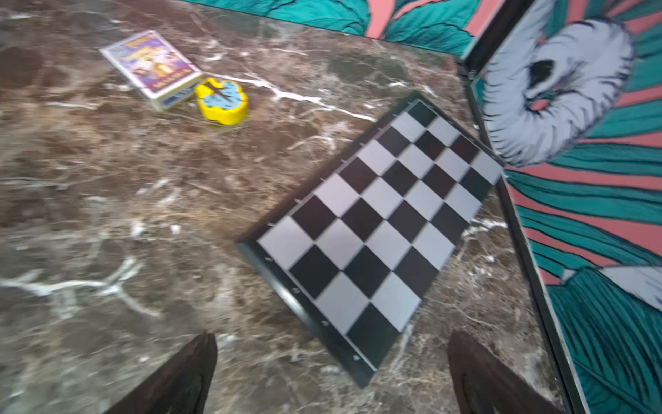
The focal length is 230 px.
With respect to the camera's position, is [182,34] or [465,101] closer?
[182,34]

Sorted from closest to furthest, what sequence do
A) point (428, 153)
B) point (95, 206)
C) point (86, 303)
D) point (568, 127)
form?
point (86, 303) → point (95, 206) → point (428, 153) → point (568, 127)

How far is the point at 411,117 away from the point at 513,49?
26.8 cm

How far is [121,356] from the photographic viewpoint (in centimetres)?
16.9

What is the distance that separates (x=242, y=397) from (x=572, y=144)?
0.443m

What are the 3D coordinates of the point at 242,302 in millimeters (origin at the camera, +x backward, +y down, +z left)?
(-198, 71, 72)

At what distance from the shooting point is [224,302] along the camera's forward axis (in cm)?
19.5

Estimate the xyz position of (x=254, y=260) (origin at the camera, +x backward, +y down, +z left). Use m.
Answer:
(-0.187, 0.036, 0.059)

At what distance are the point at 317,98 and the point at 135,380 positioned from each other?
0.314 m

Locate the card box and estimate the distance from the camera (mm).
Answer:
[153, 65], 253 mm

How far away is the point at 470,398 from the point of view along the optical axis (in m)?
0.081

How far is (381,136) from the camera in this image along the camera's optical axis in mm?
261

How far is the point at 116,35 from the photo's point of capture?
0.283m

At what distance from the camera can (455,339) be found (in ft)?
0.294

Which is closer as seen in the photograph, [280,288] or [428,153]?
[280,288]

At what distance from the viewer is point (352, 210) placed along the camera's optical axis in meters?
0.218

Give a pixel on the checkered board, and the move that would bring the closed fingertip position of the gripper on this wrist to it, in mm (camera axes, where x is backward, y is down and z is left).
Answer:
[376, 233], offset (-118, -33, -44)

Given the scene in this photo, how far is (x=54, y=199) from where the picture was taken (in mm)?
201

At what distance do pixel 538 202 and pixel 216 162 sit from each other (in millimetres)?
423
